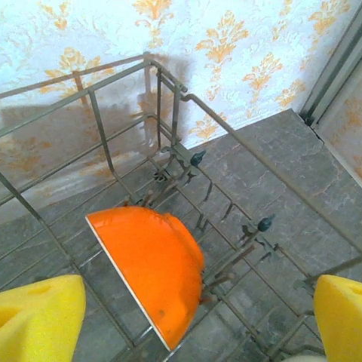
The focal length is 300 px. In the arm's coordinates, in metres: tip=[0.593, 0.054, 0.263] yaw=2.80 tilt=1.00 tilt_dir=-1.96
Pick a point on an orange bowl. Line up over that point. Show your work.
Orange bowl: at (153, 264)
Where the gripper would land: (188, 323)
Offset right in the picture ≈ -0.024 m
Offset up in the picture ≈ 0.032 m
Picture right, in the arm's axes = (cos(yaw), sin(yaw)) = (cos(2.80), sin(2.80)) = (-0.942, 0.335)
Picture up, in the arm's axes = (-sin(yaw), cos(yaw)) = (-0.335, -0.942)
Move = offset right × picture right + offset up × picture up = -0.024 × (-0.942, 0.335) + 0.032 × (-0.335, -0.942) = (0.012, -0.038) m
Goal = tip + move = (0.593, 0.054) + (0.012, -0.038) = (0.605, 0.016) m
Length of the move = √(0.012² + (-0.038)²) = 0.040 m
Lined up before moving (within 0.02 m)? 0.040 ≥ 0.02, so no
